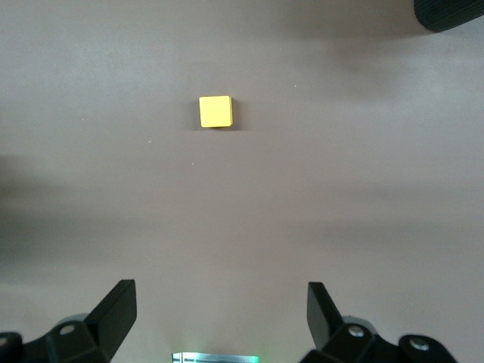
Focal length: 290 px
> Jaw opening for the block? Roughly is fine.
Roughly 54 mm.
> Find the depth of the block. Roughly is fine.
Approximately 480 mm.
